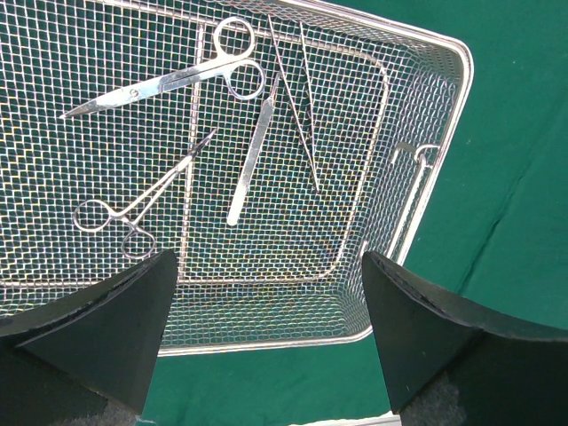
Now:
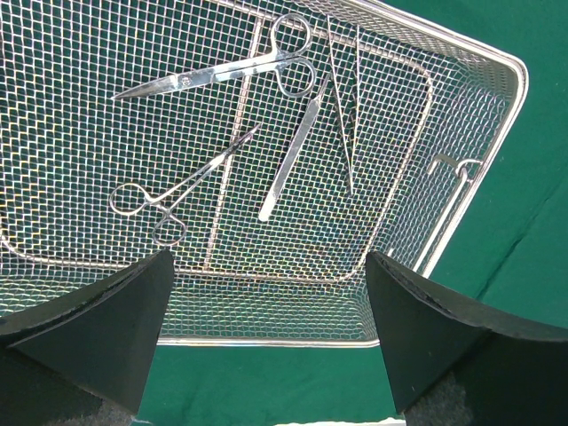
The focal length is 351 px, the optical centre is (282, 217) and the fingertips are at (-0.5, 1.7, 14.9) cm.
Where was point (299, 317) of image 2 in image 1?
[279, 318]
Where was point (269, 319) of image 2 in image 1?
[248, 323]
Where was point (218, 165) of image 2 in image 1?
[179, 173]
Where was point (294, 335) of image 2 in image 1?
[274, 336]
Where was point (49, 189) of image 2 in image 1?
[10, 213]
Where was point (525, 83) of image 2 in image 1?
[470, 64]
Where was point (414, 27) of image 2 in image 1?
[354, 20]
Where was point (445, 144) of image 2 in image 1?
[406, 132]
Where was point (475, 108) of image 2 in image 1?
[429, 93]
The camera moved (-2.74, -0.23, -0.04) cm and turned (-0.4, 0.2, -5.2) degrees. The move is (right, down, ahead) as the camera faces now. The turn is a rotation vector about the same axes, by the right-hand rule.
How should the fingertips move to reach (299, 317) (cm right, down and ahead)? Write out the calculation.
Match in image 1: (279, 318)
Lens distortion: small
With the camera's turn undone = (279, 318) rotated by (0.4, -0.2, 5.2) degrees = (269, 315)
Parallax in x = 269 − 299 = -30 px
Pixels from centre = 269 − 282 = -13 px
Depth = (focal length × move right − pixels from centre × move ahead) / parallax = (351 × (-2.74) − (-13) × (-0.04)) / (-30) = (-961.74 − 0.52) / (-30) = -962.26 / (-30) = 32.1 cm
Right of the camera = (x − centre x) × depth / focal length = (299 − 282) × 32.1 / 351 = 1.6 cm
Down from the camera = (y − centre y) × depth / focal length = (317 − 217) × 32.1 / 351 = 9.1 cm
Offset = (right, down, depth) − fingertips = (1.6, 9.1, 32.1) − (-0.5, 1.7, 14.9) = (2.1, 7.4, 17.2) cm
Would the fingertips close on that exact spot? no
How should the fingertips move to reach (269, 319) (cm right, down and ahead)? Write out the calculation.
Match in image 1: (248, 323)
Lens distortion: small
With the camera's turn undone = (248, 323) rotated by (0.4, -0.2, 5.2) degrees = (237, 317)
Parallax in x = 237 − 269 = -32 px
Pixels from centre = 237 − 282 = -45 px
Depth = (focal length × move right − pixels from centre × move ahead) / parallax = (351 × (-2.74) − (-45) × (-0.04)) / (-32) = (-961.74 − 1.8) / (-32) = -963.54 / (-32) = 30.1 cm
Right of the camera ≈ -1.1 cm
Down from the camera ≈ 8.9 cm
Offset = (right, down, depth) − fingertips = (-1.1, 8.9, 30.1) − (-0.5, 1.7, 14.9) = (-0.6, 7.2, 15.2) cm
Would the fingertips close on that exact spot? no
